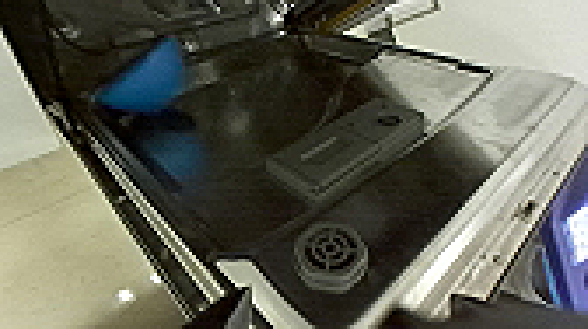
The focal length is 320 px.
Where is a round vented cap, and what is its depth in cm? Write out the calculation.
Pixel: (330, 246)
Edge pixels: (295, 257), (365, 257)
Size in pixels = 365 − 295 = 70 px
True size ≈ 4.5 cm
Depth = focal length × true size ÷ size in pixels = 320 × 4.5 ÷ 70 = 20.6 cm
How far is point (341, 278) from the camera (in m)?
0.195
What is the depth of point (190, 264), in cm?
25.3
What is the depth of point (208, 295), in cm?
23.5
